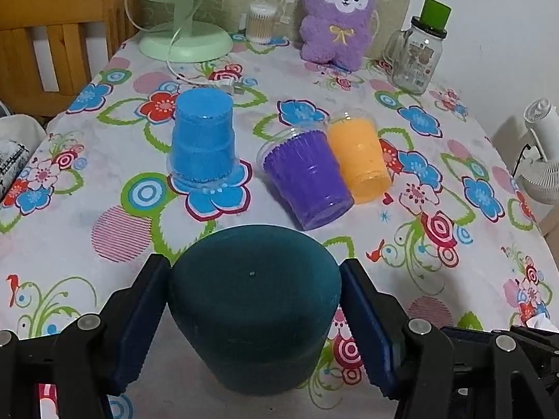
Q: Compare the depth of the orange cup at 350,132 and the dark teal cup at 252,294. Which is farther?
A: Probably the orange cup.
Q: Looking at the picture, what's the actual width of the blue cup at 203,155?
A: It measures about 5.8 centimetres.
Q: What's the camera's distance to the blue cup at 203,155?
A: I'd say 29.6 centimetres.
